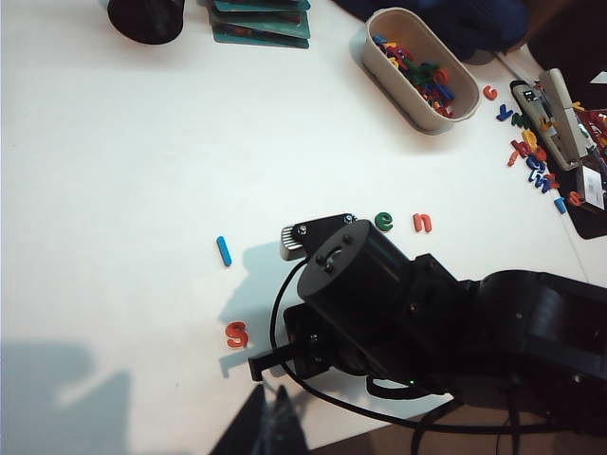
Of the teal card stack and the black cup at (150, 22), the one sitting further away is the teal card stack.
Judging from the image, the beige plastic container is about seven inches long.
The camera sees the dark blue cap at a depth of twenty-five inches.
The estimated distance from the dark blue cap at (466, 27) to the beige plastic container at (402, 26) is four inches.
